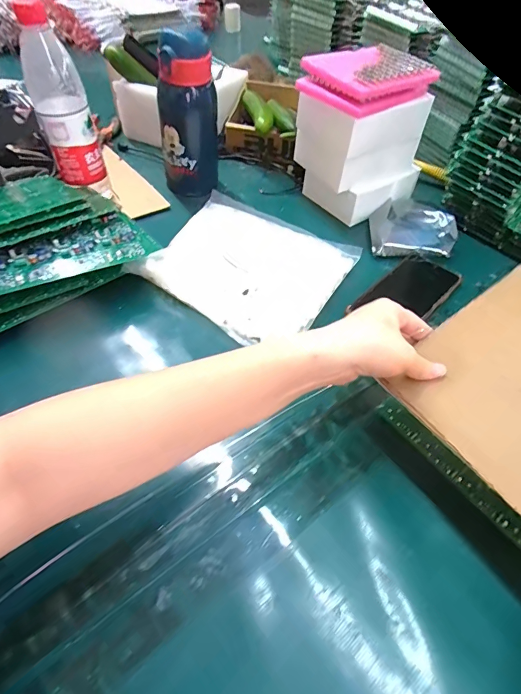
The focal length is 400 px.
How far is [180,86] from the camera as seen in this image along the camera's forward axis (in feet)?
1.707

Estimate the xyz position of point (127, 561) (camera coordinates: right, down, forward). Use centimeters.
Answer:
(-10.0, 16.2, 30.1)

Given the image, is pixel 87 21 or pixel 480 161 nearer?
pixel 480 161

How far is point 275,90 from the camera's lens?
779mm

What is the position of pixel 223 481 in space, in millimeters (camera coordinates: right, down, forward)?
(-32, 117, 344)

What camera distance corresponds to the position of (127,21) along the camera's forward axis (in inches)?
46.48

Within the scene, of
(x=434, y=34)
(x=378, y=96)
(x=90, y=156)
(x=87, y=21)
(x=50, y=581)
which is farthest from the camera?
(x=87, y=21)

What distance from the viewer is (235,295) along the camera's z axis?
1.576 feet

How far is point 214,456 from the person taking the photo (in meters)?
0.356

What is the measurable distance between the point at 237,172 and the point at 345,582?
63.0 cm

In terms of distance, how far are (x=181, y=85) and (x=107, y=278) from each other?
277mm

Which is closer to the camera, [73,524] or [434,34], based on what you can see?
[73,524]

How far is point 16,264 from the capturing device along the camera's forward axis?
42.2 cm

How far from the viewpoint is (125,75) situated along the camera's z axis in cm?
71.2

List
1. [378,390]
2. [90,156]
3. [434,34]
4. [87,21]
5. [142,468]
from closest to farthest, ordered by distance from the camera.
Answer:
1. [142,468]
2. [378,390]
3. [90,156]
4. [434,34]
5. [87,21]

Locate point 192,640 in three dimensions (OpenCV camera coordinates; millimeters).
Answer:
(-47, 204, 277)

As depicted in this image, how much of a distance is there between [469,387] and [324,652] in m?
0.227

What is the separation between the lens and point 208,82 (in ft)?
1.753

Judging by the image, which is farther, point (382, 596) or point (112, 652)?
point (382, 596)

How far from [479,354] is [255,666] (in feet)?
0.958

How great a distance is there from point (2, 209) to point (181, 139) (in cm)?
26.7

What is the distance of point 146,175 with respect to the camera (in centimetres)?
70.2

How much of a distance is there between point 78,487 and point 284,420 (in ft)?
0.646
